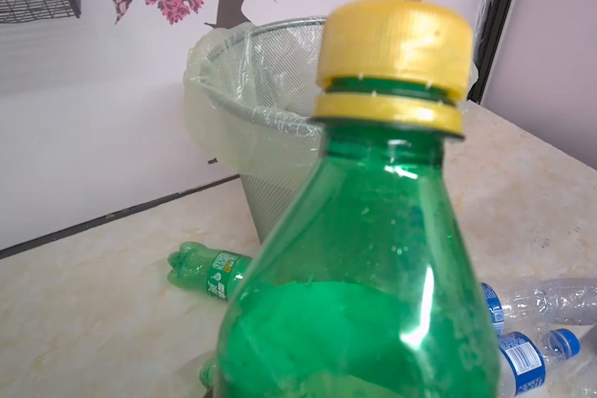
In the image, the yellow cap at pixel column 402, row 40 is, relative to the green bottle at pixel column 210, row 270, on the right.
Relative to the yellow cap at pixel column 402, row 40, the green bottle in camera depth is farther.
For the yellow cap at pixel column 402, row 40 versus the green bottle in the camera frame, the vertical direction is up.
